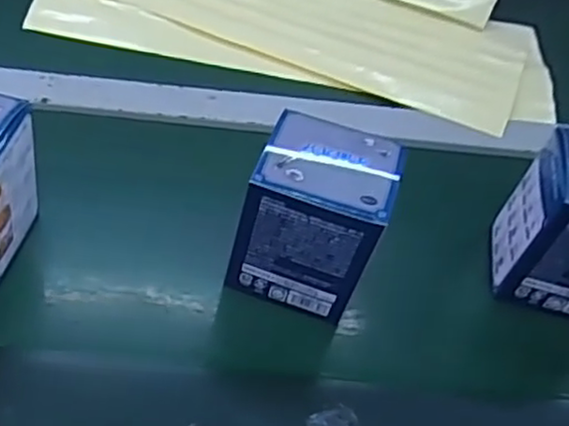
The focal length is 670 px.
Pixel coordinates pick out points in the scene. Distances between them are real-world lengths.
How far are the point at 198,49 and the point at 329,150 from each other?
0.28 metres

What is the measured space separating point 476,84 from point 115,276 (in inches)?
14.72

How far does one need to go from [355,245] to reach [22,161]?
0.693 feet

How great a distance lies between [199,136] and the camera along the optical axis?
1.865 feet

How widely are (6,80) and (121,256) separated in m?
0.18

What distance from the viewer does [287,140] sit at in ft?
1.38

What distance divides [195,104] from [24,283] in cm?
22.5

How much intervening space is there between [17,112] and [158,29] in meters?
0.29

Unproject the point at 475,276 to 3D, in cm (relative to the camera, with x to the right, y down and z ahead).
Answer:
(14.0, 5.1, 54.1)

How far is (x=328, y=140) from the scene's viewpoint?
428 mm

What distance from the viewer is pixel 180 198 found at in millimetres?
572

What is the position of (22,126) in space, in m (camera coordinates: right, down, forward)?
(-0.160, -0.053, 0.399)

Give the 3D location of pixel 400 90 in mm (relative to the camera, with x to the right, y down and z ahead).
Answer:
(97, -105, 654)

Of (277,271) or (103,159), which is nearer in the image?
(277,271)

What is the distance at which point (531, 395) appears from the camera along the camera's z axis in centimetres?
50.8

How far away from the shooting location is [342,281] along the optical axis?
0.43 meters

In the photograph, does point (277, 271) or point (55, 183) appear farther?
point (55, 183)

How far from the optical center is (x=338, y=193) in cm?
40.1

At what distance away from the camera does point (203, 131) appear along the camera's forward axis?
56.8 centimetres

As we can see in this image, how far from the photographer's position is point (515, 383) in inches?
20.12
